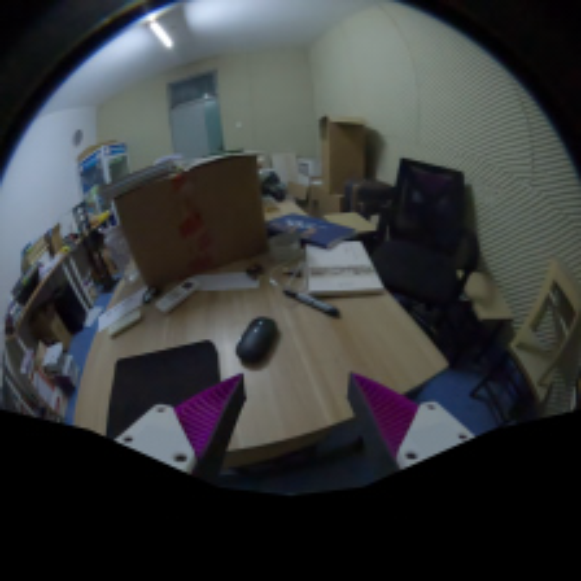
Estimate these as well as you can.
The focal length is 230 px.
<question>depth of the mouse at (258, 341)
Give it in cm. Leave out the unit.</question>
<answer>38.6</answer>
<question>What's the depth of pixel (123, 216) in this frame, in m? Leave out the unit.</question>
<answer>0.451</answer>
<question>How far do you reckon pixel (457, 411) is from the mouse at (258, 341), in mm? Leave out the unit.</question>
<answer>1232</answer>
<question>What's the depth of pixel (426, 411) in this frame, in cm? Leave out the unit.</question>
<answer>8.6</answer>
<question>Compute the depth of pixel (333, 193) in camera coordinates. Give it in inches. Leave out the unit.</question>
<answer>82.6</answer>
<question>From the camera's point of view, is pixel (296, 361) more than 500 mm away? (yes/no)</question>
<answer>No</answer>
